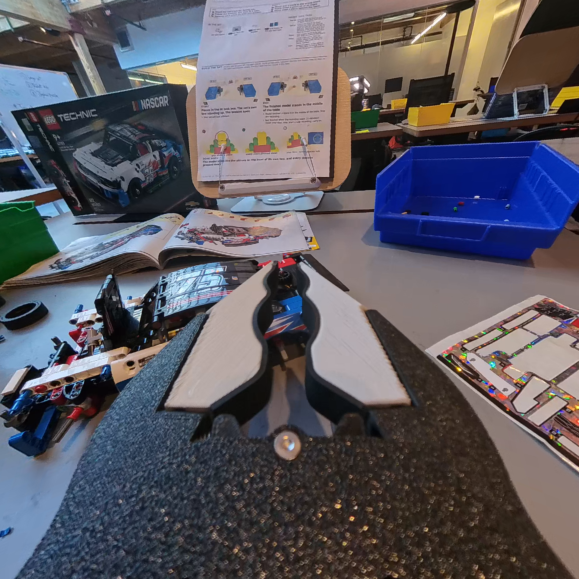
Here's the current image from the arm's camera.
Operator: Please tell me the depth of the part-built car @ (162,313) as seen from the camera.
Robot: Its depth is about 18.8 centimeters.
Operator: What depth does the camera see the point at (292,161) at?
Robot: The point at (292,161) sits about 50.0 centimeters away.
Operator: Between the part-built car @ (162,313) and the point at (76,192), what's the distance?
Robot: About 78.4 centimeters apart.
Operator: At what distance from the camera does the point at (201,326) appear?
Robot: 8.8 centimeters from the camera.
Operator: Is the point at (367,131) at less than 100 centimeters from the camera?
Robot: No.
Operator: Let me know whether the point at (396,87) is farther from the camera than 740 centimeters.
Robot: No.
